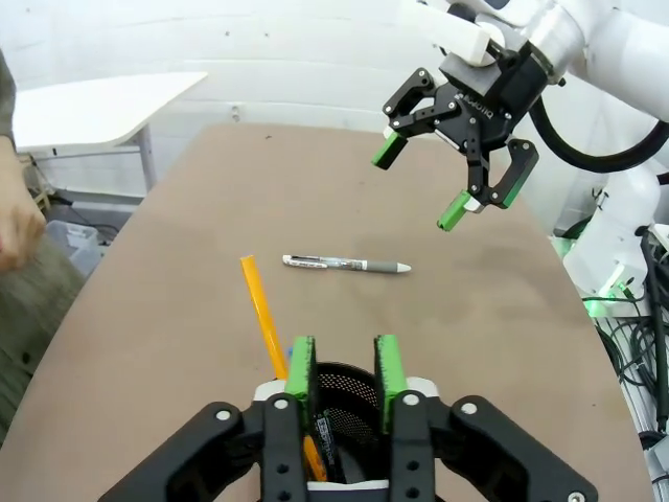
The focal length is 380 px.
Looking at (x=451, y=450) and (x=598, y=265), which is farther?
(x=598, y=265)

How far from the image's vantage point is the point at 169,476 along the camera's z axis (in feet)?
0.23

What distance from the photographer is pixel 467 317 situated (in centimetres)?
37.0

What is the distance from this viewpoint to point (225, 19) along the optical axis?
127.2cm

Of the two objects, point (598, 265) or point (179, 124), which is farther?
point (179, 124)

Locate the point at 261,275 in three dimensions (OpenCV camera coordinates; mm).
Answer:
(-76, 20, 392)

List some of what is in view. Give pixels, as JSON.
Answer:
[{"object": "black pen", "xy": [325, 439]}]

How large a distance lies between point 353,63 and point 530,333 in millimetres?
1325

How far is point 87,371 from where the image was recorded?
0.28 metres

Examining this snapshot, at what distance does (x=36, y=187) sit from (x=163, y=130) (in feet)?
3.20

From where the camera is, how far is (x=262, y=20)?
1.27 metres

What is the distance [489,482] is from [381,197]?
471 millimetres

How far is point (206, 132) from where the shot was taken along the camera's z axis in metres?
0.66

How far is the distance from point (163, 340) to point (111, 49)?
167.3 cm

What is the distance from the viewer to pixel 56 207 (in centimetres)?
176.2

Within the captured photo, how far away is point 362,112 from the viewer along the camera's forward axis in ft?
4.93

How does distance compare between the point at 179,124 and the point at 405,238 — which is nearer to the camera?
the point at 405,238

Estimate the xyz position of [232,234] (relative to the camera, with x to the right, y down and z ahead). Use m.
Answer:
(-0.121, -0.025, 0.440)
